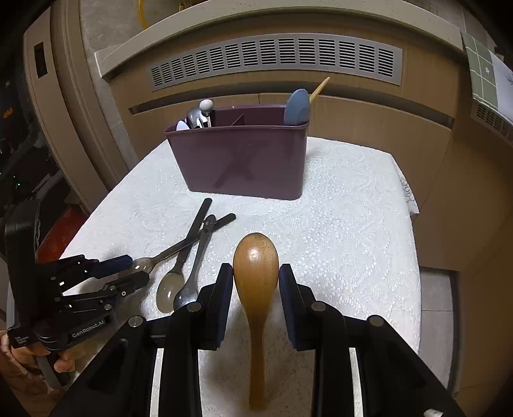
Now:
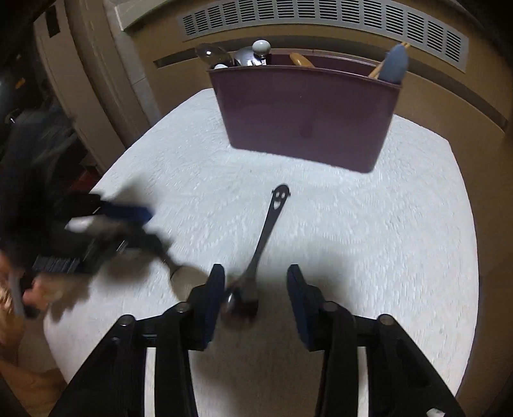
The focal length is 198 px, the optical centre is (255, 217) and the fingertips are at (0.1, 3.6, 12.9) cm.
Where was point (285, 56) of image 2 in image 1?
[226, 111]
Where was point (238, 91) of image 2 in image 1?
[187, 149]
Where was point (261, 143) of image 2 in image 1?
[210, 186]
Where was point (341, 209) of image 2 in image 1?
[268, 231]
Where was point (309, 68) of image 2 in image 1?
[234, 127]
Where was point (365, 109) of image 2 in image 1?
[279, 151]
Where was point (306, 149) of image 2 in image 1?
[244, 187]
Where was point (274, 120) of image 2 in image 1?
[216, 168]
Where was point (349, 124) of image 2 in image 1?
[270, 165]
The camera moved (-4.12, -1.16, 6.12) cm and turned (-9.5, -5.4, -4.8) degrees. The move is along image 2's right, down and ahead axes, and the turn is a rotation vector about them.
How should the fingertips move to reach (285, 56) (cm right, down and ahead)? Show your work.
Same point in image 1: (226, 111)
Lens distortion: too large to triangulate
Estimated depth: about 17.2 cm
Right of the camera: about 3.5 cm
Down from the camera: about -18.8 cm
Offset = (right, down, depth) - fingertips = (3.5, -18.8, 17.2) - (0.1, 3.6, 12.9) = (3.4, -22.4, 4.3) cm
If I closed now, would that point be between the fingertips? no
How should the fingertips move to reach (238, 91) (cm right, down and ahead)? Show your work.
Same point in image 1: (187, 149)
Lens distortion: too large to triangulate
Estimated depth: about 16.4 cm
Right of the camera: about -1.7 cm
Down from the camera: about -12.2 cm
Offset = (right, down, depth) - fingertips = (-1.7, -12.2, 16.4) - (0.1, 3.6, 12.9) = (-1.8, -15.8, 3.5) cm
If I closed now, would that point be between the fingertips? no
